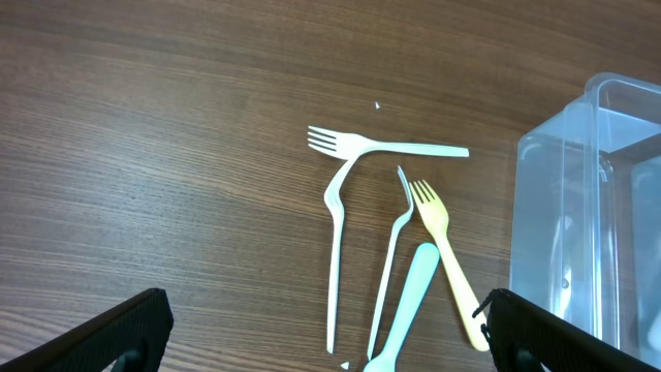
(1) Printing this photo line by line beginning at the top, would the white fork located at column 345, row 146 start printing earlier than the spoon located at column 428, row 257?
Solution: Yes.
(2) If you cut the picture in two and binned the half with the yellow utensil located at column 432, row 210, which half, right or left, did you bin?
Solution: Right.
